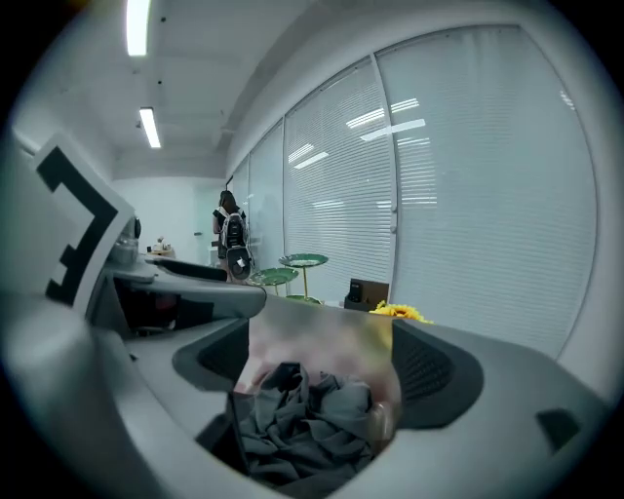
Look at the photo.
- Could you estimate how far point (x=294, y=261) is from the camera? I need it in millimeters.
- 498 millimeters.
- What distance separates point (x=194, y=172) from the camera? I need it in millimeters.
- 2814 millimeters.
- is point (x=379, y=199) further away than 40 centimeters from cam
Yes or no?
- Yes.
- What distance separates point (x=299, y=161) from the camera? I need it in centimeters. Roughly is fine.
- 120 centimeters.
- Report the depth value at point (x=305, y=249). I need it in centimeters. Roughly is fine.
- 127 centimeters.
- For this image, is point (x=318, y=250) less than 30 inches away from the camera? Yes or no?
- No.
